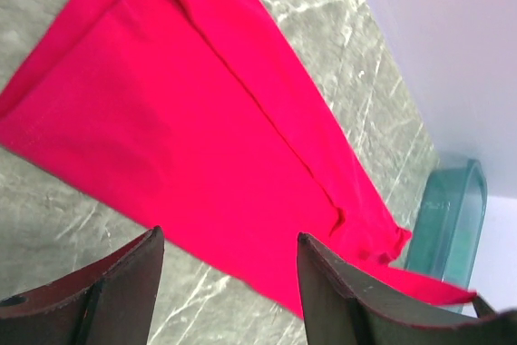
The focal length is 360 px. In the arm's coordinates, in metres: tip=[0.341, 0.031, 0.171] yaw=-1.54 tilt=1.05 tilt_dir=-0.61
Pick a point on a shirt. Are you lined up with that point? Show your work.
Shirt: pixel (182, 140)
Where the gripper would land if it went straight down: (81, 202)
Offset right in the image ≈ 0.087 m
Offset up in the image ≈ 0.047 m
Image right, in the arm's axes = (cos(yaw), sin(yaw)) = (cos(-1.54), sin(-1.54)) = (0.031, -1.000)
Image up, in the arm's axes = (-sin(yaw), cos(yaw)) = (1.000, 0.031)
Move = offset right · image right + offset up · image up = 0.087 · (0.031, -1.000) + 0.047 · (1.000, 0.031) = (0.050, -0.086) m
Goal = tip + move = (0.341, 0.031) + (0.050, -0.086) = (0.391, -0.055) m
Distance to move = √(0.050² + (-0.086)²) = 0.099 m
Lined up (within 0.02 m)? 0.099 ≥ 0.02, so no
